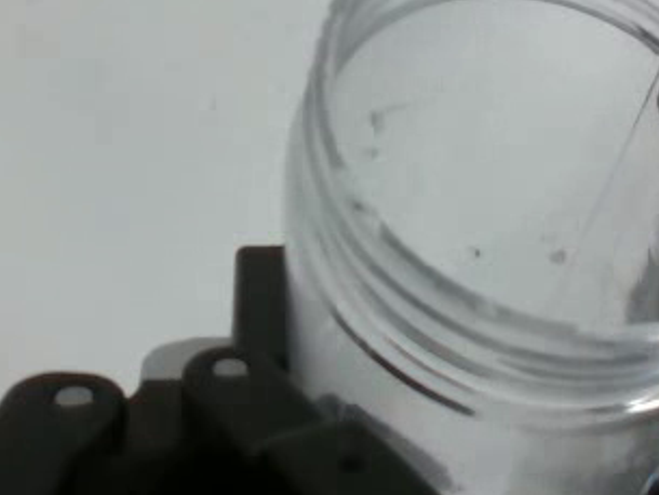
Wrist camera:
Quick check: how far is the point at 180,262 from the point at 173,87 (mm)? 87
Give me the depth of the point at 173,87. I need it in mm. 573
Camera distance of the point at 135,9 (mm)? 586
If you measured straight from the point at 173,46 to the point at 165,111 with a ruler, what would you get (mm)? 37
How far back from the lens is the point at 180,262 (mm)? 533
